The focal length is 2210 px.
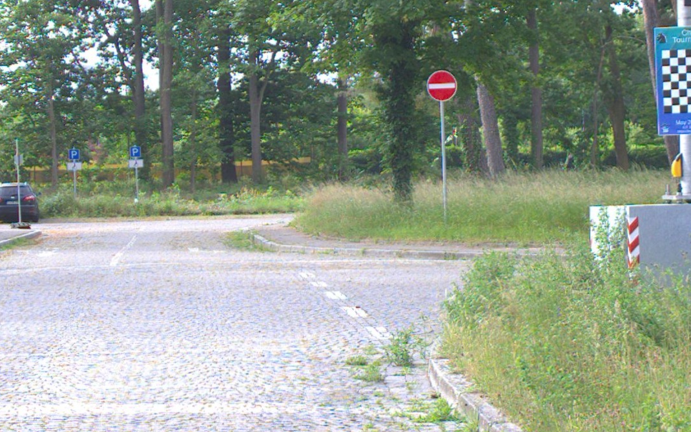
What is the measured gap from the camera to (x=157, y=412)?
1395 cm

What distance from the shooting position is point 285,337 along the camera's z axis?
19790mm

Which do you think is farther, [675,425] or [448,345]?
[448,345]

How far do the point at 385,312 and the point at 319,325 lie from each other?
5.26ft

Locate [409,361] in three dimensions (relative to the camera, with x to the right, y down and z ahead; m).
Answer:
(0.50, 1.12, 17.31)

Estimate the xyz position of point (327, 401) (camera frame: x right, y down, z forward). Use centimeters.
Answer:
(-12, 122, 1463)

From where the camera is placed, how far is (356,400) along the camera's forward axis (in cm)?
1493

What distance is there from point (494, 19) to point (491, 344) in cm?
3185

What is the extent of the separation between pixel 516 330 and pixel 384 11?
2979cm

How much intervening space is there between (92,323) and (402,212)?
2492cm

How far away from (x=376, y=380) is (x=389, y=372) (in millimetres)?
111

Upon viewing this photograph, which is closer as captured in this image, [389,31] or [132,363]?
[132,363]

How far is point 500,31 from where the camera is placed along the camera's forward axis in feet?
153

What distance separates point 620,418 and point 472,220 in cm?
3181

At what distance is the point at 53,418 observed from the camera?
13.6m

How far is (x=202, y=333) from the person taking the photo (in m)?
20.3

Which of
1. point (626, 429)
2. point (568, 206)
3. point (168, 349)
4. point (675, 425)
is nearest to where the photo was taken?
point (675, 425)

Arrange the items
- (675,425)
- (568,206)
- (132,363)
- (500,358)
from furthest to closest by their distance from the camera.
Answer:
1. (568,206)
2. (132,363)
3. (500,358)
4. (675,425)

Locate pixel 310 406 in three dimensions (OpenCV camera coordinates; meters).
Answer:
(-0.23, 1.22, 14.27)

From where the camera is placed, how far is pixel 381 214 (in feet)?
157

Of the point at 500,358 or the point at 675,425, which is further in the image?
the point at 500,358

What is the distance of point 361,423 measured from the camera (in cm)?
1347

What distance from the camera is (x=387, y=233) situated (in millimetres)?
45669
